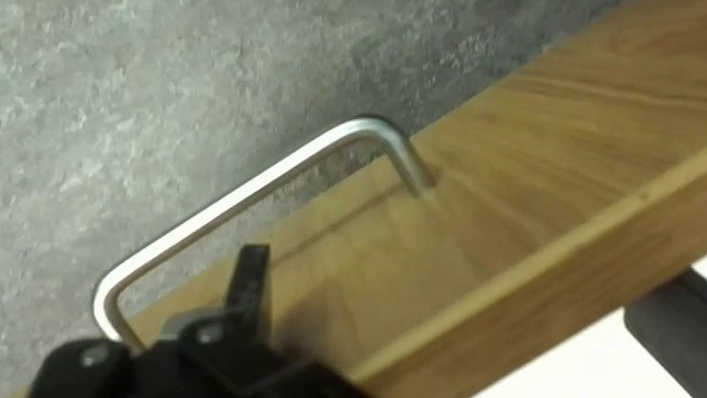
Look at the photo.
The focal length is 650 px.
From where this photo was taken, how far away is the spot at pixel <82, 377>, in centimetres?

~10cm.

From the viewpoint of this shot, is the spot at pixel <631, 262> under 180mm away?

Yes.

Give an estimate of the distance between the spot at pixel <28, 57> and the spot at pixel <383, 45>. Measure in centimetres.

~51cm.

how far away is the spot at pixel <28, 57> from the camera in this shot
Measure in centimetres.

~90cm.

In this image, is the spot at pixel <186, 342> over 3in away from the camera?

Yes.

